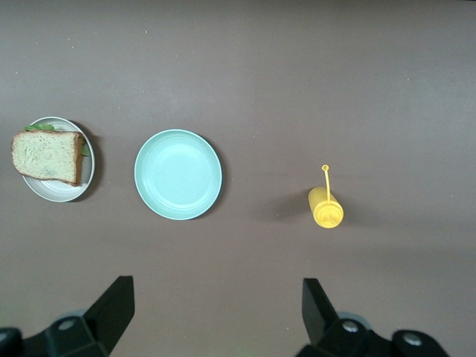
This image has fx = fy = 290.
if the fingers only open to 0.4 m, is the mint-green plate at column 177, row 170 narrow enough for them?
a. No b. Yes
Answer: b. Yes
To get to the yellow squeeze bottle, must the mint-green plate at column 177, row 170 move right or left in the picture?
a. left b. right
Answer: b. right
